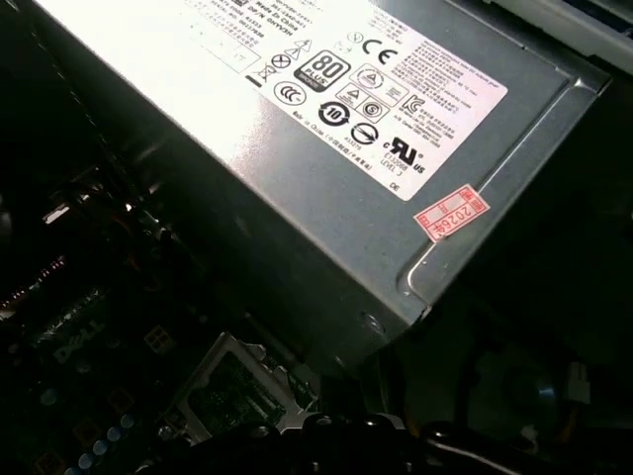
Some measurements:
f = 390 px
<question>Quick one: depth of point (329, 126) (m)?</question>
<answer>Looks like 0.084 m.</answer>
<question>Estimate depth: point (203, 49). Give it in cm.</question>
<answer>The camera is 9.1 cm from point (203, 49).</answer>
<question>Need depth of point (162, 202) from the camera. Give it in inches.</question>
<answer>The depth is 7.0 in.</answer>
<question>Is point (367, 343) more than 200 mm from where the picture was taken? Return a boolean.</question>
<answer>False</answer>
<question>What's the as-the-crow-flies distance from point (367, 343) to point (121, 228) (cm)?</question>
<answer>~16.4 cm</answer>
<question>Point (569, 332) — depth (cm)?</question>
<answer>I'd estimate 19.5 cm.</answer>
